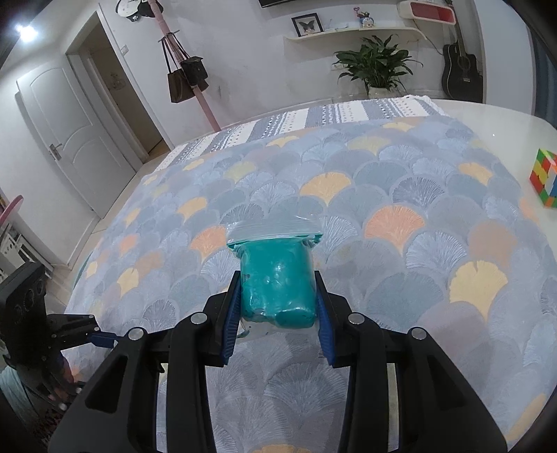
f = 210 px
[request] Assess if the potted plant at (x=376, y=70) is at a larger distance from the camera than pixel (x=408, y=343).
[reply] yep
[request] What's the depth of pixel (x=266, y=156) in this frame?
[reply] 0.324 metres
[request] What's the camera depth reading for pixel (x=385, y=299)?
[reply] 0.136 metres
